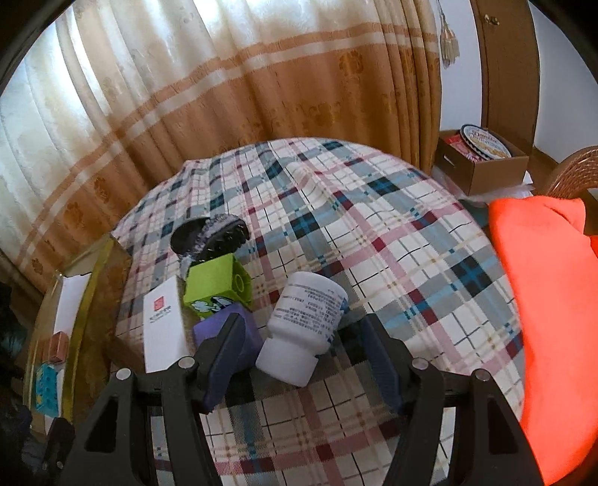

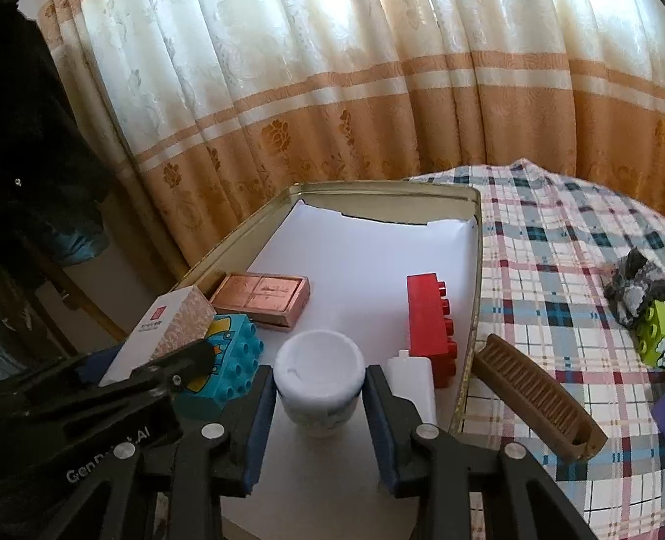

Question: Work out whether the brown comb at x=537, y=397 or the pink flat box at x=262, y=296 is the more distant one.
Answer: pink flat box

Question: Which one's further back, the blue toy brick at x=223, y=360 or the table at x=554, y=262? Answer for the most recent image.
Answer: table

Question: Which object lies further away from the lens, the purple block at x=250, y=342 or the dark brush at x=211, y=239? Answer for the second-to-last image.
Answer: dark brush

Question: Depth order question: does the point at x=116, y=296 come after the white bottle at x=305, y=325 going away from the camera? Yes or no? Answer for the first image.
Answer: yes

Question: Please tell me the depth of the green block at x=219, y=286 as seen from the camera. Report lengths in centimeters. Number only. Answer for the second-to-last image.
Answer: 13.8

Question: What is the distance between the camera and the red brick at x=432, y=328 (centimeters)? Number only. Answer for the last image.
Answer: 14.5

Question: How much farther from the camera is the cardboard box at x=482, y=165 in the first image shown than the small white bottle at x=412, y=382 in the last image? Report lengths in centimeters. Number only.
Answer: 41.9

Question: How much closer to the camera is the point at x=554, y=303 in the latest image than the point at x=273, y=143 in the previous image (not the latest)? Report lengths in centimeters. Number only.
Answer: 13.1

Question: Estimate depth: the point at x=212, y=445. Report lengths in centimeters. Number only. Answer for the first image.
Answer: 9.9

